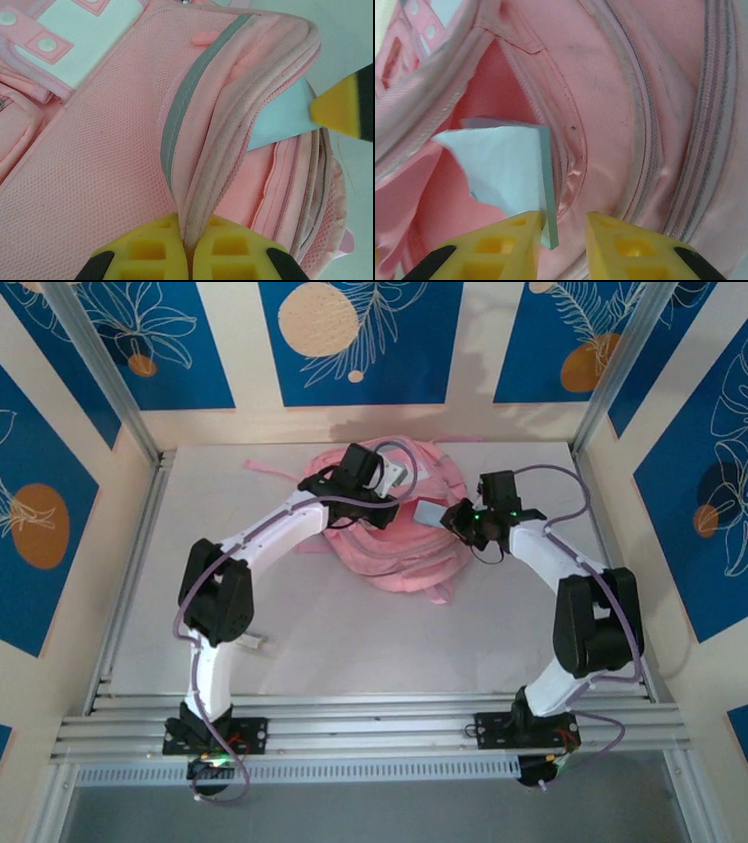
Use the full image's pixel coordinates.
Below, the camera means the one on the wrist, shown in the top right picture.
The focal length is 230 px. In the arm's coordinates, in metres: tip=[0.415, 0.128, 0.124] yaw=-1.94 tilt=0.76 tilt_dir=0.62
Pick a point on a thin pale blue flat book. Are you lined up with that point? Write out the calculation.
Thin pale blue flat book: pixel (505, 163)
Where the gripper would land if lowered straight down: (603, 200)
Offset right in the image ≈ -0.034 m
Offset up in the image ≈ 0.020 m
Image right, in the arm's axes = (cos(yaw), sin(yaw)) = (cos(-1.94), sin(-1.94)) = (-0.361, -0.933)
Image up, in the arm's axes = (-sin(yaw), cos(yaw)) = (0.933, -0.361)
Move = offset right · image right + offset up · image up = -0.034 · (-0.361, -0.933) + 0.020 · (0.933, -0.361) = (0.031, 0.025) m
New position = tip + move = (0.415, 0.128) + (0.031, 0.025) = (0.446, 0.153) m
Distance to move = √(0.031² + 0.025²) = 0.040 m
Lined up (within 0.02 m)? 0.040 ≥ 0.02, so no
